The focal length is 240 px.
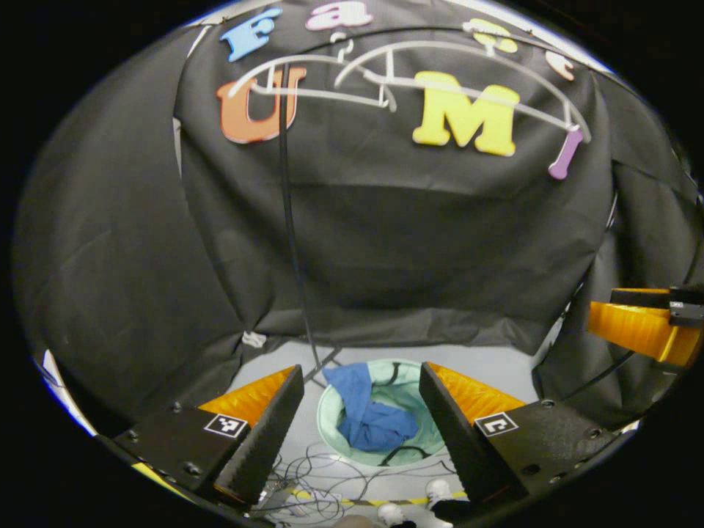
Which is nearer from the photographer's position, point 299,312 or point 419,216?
point 419,216

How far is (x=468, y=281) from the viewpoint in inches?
31.50

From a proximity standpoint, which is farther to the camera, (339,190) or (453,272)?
(453,272)

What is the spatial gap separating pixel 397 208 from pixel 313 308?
61.5cm

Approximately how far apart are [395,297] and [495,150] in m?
0.696

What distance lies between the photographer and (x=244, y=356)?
1.049 metres

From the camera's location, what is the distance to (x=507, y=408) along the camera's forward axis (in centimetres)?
7.4

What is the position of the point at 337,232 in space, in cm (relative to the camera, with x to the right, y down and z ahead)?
(-4.6, -11.3, 74.3)

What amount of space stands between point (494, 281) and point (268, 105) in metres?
1.037

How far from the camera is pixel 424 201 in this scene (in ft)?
2.086

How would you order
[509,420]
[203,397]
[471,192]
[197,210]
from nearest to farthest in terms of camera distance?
[509,420], [471,192], [197,210], [203,397]

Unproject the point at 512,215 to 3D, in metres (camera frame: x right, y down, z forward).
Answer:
(0.514, -0.183, 0.614)

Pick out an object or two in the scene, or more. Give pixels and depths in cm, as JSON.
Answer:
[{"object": "floor", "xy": [482, 367], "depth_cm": 83.8}]

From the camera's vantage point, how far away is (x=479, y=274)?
30.49 inches

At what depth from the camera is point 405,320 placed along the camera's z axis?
0.976 metres

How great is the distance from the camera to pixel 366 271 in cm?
83.0

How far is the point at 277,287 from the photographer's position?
38.06 inches

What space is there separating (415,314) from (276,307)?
0.631 m
